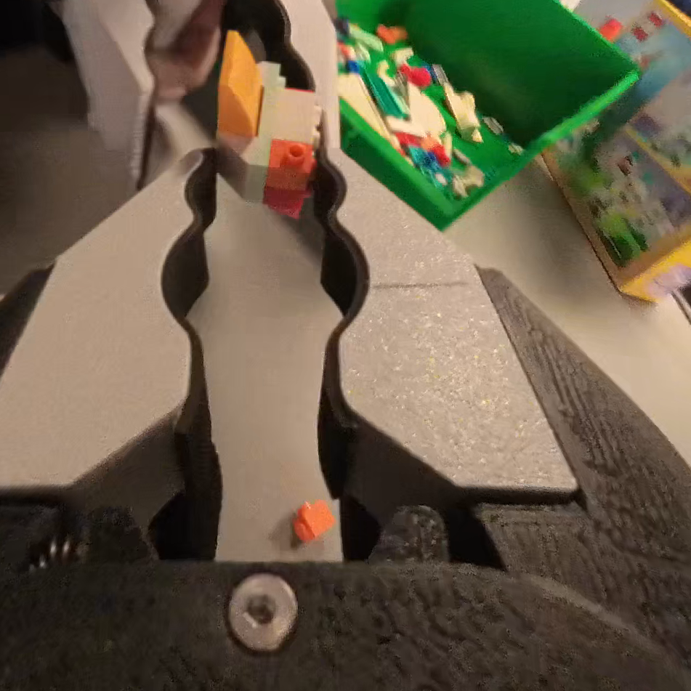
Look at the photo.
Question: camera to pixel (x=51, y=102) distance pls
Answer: It's 238 millimetres away.

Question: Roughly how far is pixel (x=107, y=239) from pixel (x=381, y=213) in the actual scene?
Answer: ~50 millimetres

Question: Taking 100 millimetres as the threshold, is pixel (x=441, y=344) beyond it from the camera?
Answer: No.

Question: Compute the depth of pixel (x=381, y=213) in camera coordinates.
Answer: I'd estimate 107 millimetres.

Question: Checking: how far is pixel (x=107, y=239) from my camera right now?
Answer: Estimated at 96 millimetres.

